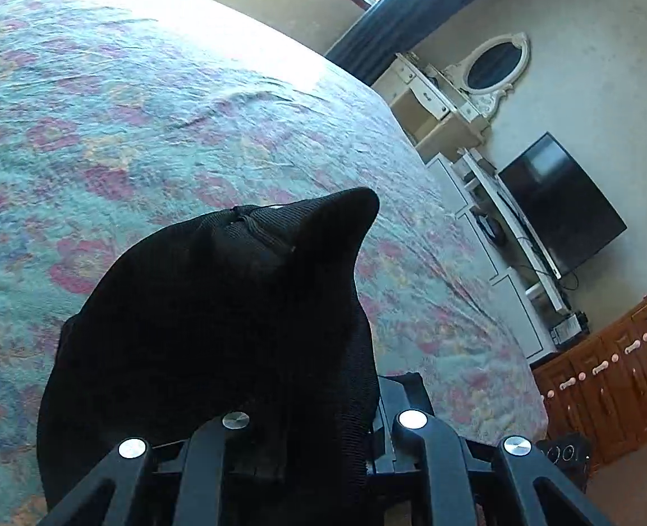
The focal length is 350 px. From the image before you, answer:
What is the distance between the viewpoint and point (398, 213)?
2.647 feet

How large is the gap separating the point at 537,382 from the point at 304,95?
164.7 centimetres

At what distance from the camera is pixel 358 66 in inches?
111.74

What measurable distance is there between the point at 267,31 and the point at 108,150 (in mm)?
1159

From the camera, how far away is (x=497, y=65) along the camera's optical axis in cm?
237.2

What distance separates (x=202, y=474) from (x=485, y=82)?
323.7cm

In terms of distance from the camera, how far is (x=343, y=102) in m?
1.117

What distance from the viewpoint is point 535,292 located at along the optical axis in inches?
62.48

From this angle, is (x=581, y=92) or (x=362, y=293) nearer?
(x=362, y=293)

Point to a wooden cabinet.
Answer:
(627, 369)

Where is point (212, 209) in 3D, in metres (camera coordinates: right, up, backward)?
(-0.142, 0.069, -0.419)

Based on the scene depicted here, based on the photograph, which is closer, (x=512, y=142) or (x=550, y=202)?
(x=550, y=202)

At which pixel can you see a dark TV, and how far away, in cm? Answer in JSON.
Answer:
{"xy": [559, 206], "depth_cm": 164.4}

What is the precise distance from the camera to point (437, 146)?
2.358 metres

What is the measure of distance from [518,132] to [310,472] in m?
2.757

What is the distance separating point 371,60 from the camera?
2.801 meters

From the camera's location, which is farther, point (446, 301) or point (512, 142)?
point (512, 142)

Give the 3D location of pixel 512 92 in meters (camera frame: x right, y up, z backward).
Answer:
(1.532, 1.395, -2.225)

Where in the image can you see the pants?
(223, 319)

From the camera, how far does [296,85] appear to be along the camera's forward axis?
925 mm
